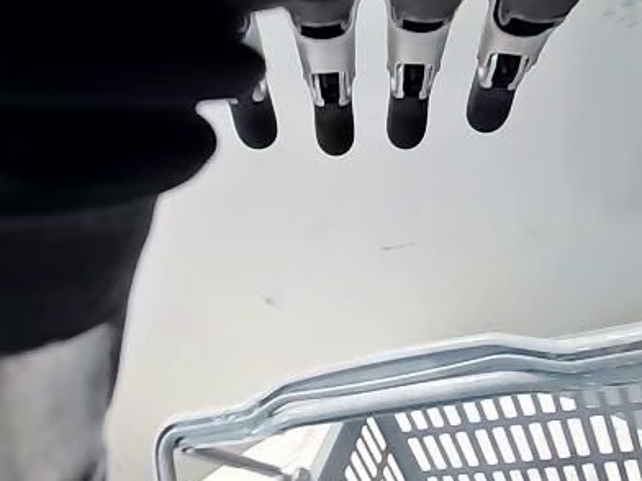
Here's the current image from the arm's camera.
Could you estimate how far the spot at pixel (431, 396) is from the camera? A rough figure will do.
0.20 metres

Can you tell how far the spot at pixel (48, 370) is from the camera? A rough figure will do.
0.07 metres

How much distance lies between the spot at pixel (431, 396) and the spot at pixel (549, 216), point to point? A rough figure will do.
0.57 metres

Say the depth of the spot at pixel (452, 174). A rough figure will do.
0.71 metres

Is the spot at pixel (590, 375) more in the foreground than the spot at pixel (126, 274)? Reply YES or NO.
NO

